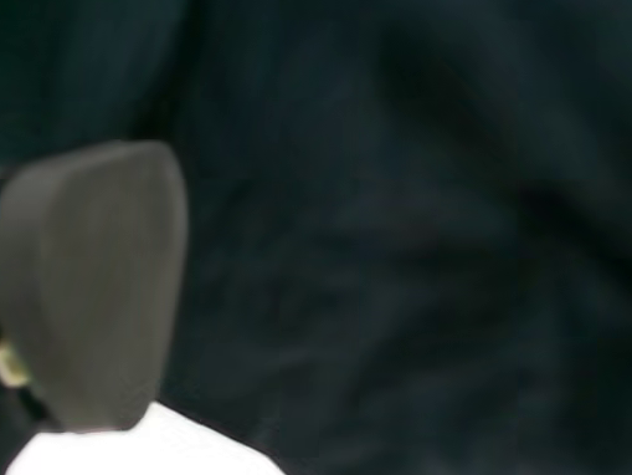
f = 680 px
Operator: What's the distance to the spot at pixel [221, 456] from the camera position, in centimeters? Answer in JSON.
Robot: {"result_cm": 23.8}
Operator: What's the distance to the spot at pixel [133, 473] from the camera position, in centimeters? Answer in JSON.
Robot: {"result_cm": 25.8}
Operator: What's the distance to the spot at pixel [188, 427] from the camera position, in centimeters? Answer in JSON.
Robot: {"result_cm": 24.4}
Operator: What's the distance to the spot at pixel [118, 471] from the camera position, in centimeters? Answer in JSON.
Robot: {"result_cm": 26.2}
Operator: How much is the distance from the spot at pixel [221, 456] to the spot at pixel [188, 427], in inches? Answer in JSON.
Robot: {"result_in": 0.6}
